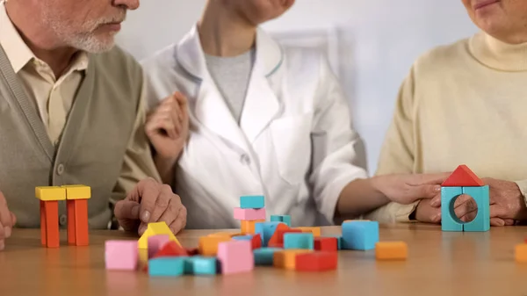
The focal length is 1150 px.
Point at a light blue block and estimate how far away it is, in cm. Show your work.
Location: (449, 209)
Opposite edges: (449, 187), (451, 230)
Apparent size = sqrt((451 - 449)**2 + (230 - 187)**2) = 43 px
Actual size ~ 6.9 cm
Depth = focal length * actual size / apparent size = 1150 * 6.9 / 43 = 184.5 cm
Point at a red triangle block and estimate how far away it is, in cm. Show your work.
Location: (463, 178)
Opposite edges: (443, 182), (480, 178)
Apparent size = sqrt((480 - 443)**2 + (182 - 178)**2) = 37 px
Actual size ~ 5.9 cm
Depth = focal length * actual size / apparent size = 1150 * 5.9 / 37 = 183.4 cm
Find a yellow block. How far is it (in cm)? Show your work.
Location: (155, 232)
Opposite edges: (137, 241), (169, 229)
Apparent size = sqrt((169 - 137)**2 + (241 - 229)**2) = 34 px
Actual size ~ 5.0 cm
Depth = focal length * actual size / apparent size = 1150 * 5.0 / 34 = 169.1 cm
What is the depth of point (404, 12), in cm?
250.9
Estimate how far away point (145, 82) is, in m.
2.325
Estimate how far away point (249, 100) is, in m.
2.375
